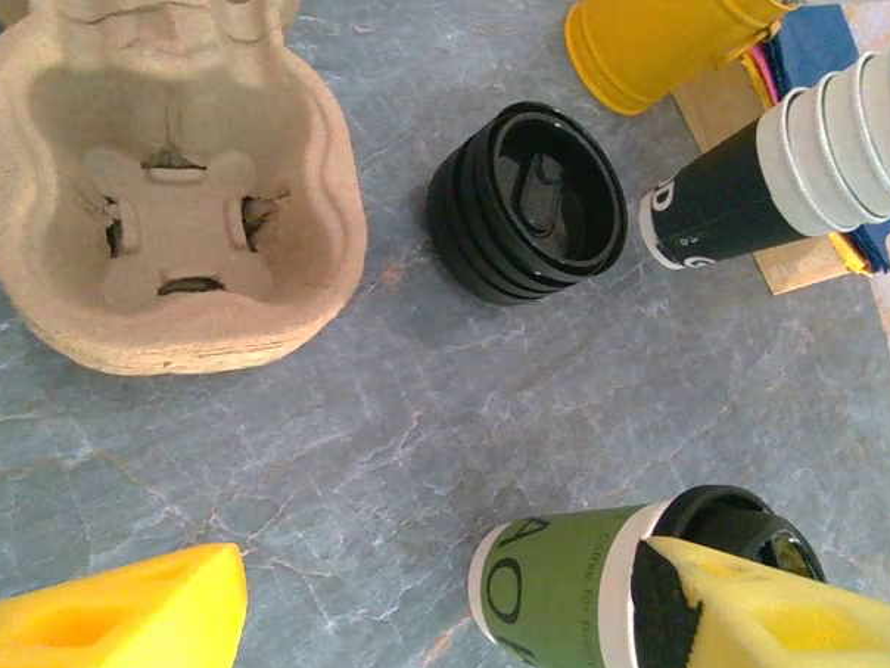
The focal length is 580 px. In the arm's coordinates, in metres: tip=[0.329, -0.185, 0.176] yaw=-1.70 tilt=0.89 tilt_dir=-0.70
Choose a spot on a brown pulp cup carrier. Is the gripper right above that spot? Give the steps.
Brown pulp cup carrier: at (171, 205)
Where the gripper would land: (210, 537)
Error right in the picture ≈ -0.032 m
Error up in the picture ≈ 0.117 m
Picture right, in the arm's axes = (cos(yaw), sin(yaw)) = (cos(-1.70), sin(-1.70)) = (-0.129, -0.992)
Picture up, in the arm's axes = (-sin(yaw), cos(yaw)) = (0.992, -0.129)
Move = error right × picture right + error up × picture up = -0.032 × (-0.129, -0.992) + 0.117 × (0.992, -0.129) = (0.120, 0.017) m
Goal = tip + move = (0.329, -0.185) + (0.120, 0.017) = (0.449, -0.168) m
Distance to move = √(0.120² + 0.017²) = 0.121 m
Lined up (within 0.02 m)? 0.121 ≥ 0.02, so no
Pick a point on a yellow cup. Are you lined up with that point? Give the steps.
Yellow cup: at (635, 50)
Where the gripper would land: (210, 537)
Error right in the picture ≈ 0.231 m
Error up in the picture ≈ 0.300 m
Picture right, in the arm's axes = (cos(yaw), sin(yaw)) = (cos(-1.70), sin(-1.70)) = (-0.129, -0.992)
Picture up, in the arm's axes = (-sin(yaw), cos(yaw)) = (0.992, -0.129)
Move = error right × picture right + error up × picture up = 0.231 × (-0.129, -0.992) + 0.300 × (0.992, -0.129) = (0.268, -0.268) m
Goal = tip + move = (0.329, -0.185) + (0.268, -0.268) = (0.597, -0.453) m
Distance to move = √(0.268² + (-0.268)²) = 0.379 m
Lined up (within 0.02 m)? 0.379 ≥ 0.02, so no
